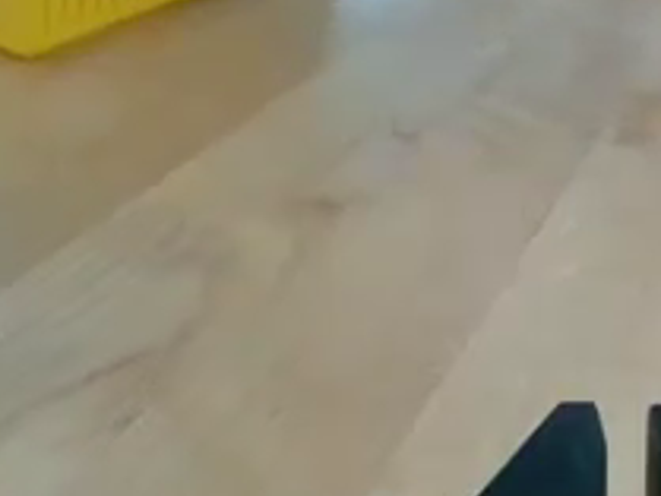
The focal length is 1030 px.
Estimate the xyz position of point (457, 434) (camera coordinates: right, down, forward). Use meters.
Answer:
(0.025, 0.037, 0.203)

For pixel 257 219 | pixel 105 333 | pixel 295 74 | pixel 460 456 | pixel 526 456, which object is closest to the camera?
pixel 526 456

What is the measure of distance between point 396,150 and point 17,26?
0.116 m

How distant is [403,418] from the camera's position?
20.6 centimetres

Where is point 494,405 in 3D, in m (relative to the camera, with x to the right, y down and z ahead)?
(0.034, 0.033, 0.210)

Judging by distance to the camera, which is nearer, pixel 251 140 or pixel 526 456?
pixel 526 456

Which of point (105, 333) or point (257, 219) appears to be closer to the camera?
point (105, 333)

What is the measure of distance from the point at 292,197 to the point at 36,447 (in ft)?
0.338

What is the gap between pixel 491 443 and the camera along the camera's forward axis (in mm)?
200

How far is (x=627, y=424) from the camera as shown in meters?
0.206

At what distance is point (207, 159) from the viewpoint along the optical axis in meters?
0.290

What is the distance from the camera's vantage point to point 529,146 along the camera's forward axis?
31.1cm

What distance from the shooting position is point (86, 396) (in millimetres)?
209

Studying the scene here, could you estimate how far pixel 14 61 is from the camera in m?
0.332

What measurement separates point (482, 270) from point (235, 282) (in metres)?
0.059

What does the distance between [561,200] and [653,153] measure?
50 millimetres

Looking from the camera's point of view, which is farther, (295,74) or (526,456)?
(295,74)

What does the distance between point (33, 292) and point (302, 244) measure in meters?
0.061

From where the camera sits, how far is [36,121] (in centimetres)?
30.2

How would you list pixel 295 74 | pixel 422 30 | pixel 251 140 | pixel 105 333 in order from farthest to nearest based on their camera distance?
pixel 422 30 > pixel 295 74 > pixel 251 140 > pixel 105 333

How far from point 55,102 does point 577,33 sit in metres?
0.200

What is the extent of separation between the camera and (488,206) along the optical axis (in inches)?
10.94

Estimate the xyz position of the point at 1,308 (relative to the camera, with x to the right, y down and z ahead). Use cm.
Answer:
(-6.7, 1.3, 23.1)
